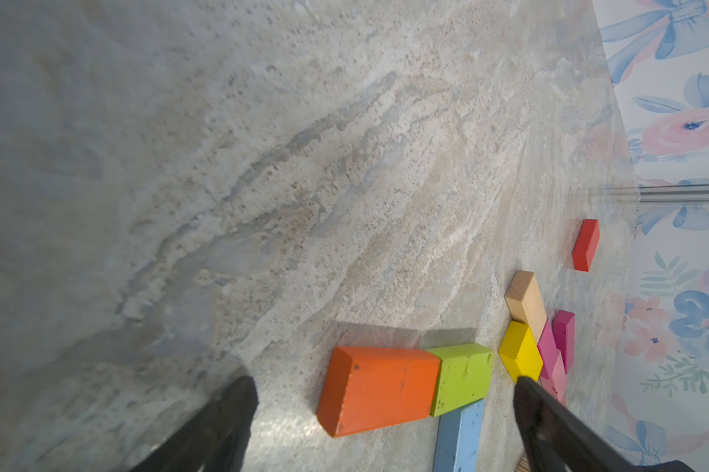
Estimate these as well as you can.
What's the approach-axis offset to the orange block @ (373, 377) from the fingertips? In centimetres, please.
1.4 cm

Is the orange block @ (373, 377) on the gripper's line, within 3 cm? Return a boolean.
true

